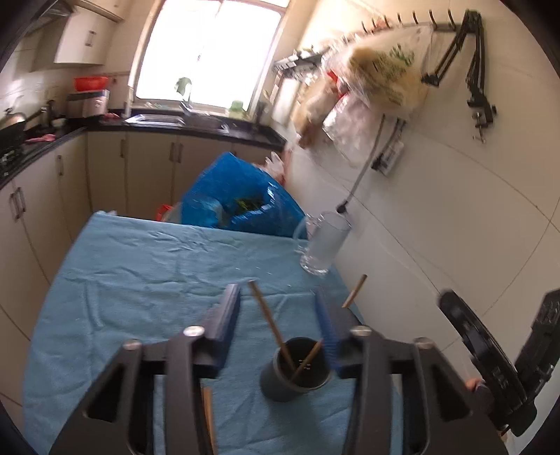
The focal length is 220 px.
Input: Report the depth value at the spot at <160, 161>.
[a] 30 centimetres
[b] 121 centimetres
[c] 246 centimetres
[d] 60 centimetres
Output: [b]
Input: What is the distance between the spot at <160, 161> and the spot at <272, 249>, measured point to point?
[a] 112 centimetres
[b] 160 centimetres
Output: [a]
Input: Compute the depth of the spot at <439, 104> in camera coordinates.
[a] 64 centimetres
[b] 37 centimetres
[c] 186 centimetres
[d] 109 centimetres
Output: [b]
